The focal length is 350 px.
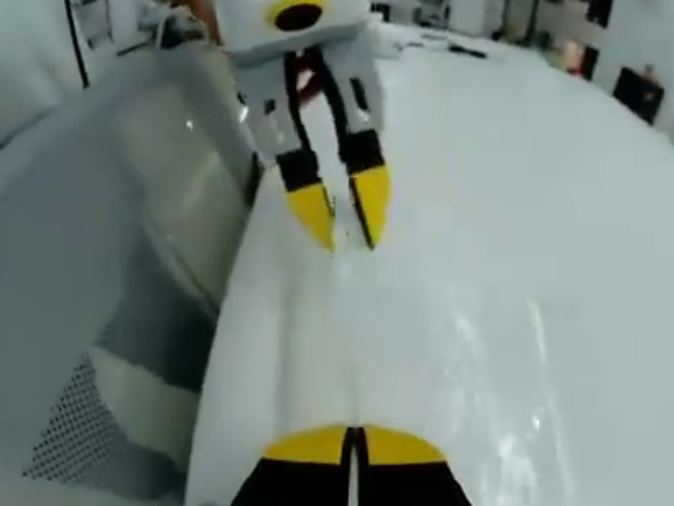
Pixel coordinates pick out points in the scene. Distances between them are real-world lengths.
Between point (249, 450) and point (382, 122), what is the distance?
0.202m

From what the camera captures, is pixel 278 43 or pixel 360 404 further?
pixel 360 404

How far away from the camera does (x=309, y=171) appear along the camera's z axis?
0.641 feet

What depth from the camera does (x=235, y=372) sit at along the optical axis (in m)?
0.203

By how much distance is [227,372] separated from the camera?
0.203 m

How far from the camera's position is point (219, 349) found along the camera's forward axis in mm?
214

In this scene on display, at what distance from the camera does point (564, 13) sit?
3.065 m

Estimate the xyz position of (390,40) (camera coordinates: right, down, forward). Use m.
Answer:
(0.144, -0.593, 0.831)

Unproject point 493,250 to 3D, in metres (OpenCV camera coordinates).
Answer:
(0.143, -0.002, 0.296)

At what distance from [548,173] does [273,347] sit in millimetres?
427

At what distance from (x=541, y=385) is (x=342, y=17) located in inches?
10.23

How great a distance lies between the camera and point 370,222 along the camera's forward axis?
0.202 metres

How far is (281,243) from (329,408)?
142 mm

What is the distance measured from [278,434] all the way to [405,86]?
0.633 m

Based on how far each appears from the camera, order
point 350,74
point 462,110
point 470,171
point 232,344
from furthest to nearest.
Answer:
point 462,110 > point 470,171 > point 232,344 > point 350,74

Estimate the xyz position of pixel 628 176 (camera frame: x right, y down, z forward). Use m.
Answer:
(0.535, -0.142, 0.463)

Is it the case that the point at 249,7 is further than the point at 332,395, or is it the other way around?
the point at 332,395

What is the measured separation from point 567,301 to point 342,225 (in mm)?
214

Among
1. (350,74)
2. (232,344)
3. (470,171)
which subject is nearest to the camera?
(350,74)

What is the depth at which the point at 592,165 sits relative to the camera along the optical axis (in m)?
0.465

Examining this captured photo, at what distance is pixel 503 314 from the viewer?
0.245 metres

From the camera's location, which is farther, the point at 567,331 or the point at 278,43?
the point at 567,331

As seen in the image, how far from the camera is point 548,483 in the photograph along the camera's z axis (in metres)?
0.150
